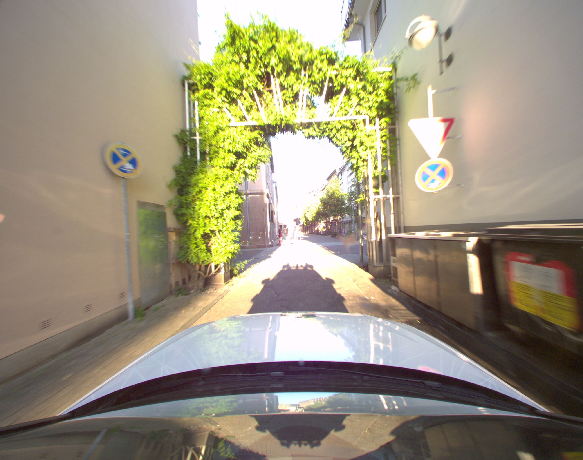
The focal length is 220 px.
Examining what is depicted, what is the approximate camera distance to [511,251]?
2.35 meters

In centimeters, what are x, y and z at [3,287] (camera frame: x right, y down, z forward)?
(-307, 61, 229)

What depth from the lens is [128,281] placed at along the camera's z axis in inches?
157

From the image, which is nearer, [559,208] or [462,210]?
[559,208]

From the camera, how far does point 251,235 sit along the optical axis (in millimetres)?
20540

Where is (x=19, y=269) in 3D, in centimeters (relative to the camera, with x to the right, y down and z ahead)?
(-308, 45, 243)

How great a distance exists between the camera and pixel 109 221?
145 inches

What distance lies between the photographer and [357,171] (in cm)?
666

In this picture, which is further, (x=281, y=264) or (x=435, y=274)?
(x=281, y=264)

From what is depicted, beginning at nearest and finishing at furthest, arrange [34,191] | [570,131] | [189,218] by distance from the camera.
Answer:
[570,131], [34,191], [189,218]

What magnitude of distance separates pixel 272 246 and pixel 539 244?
19.5 meters

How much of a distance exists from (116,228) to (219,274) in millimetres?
2959

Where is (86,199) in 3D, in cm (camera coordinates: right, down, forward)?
(-313, -44, 326)

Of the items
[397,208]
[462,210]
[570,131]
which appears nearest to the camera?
[570,131]

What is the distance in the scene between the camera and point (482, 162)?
3571 mm

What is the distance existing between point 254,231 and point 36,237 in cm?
1800

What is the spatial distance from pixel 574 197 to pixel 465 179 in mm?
1599

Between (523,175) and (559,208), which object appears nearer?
(559,208)

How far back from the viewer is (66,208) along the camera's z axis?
2967 millimetres

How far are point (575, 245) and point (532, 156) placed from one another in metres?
1.71

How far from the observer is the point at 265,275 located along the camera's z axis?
6958 millimetres

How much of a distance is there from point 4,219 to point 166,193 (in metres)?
3.16

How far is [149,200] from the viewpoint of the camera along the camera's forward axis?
4670 millimetres
